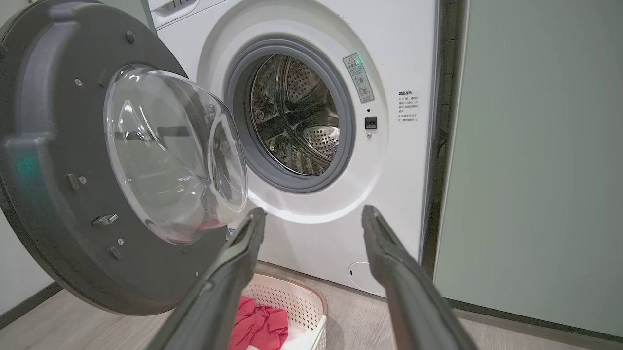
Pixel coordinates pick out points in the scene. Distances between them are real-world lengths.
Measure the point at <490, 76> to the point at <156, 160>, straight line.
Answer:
45.9 centimetres
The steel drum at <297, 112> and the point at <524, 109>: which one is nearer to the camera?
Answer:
the point at <524, 109>
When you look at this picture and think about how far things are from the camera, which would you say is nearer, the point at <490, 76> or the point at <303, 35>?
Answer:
the point at <490, 76>
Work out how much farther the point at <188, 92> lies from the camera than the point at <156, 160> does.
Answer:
6.2 centimetres
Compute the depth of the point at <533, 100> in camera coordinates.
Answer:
30.7 centimetres
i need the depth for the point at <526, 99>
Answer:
31.0 centimetres
